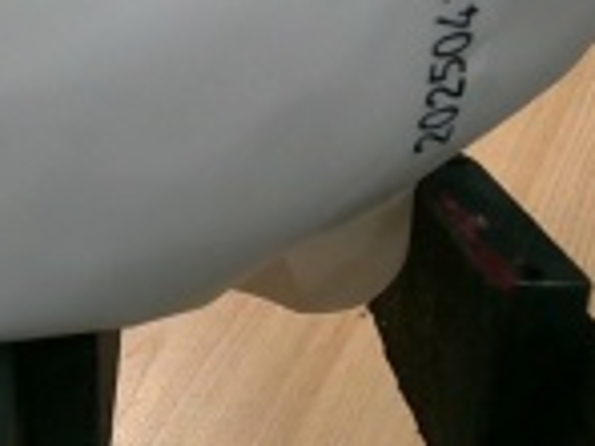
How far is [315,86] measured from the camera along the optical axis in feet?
0.208

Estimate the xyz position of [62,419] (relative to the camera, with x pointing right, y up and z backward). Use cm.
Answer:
(-2.0, -1.7, -7.3)

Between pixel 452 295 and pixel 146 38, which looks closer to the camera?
pixel 146 38

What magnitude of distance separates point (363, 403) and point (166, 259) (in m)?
0.153

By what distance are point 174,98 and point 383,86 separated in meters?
0.016

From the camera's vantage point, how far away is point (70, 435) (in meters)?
0.074

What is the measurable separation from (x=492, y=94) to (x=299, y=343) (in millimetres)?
160

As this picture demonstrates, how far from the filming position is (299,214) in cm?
7.1

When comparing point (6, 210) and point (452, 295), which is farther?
point (452, 295)

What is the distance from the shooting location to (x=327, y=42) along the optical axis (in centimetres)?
6.2

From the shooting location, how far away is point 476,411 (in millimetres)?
80

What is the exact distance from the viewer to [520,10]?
6.9 cm

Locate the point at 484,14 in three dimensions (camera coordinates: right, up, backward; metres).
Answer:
(0.014, 0.016, -0.067)

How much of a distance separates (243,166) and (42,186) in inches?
0.58

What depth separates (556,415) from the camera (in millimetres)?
80

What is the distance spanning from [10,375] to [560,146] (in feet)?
0.853

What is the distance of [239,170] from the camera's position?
65mm

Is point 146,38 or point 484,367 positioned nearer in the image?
point 146,38

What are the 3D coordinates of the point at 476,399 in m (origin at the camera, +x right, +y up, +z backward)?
(0.015, -0.015, -0.080)

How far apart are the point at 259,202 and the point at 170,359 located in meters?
0.157

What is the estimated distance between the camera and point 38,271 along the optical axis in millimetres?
64
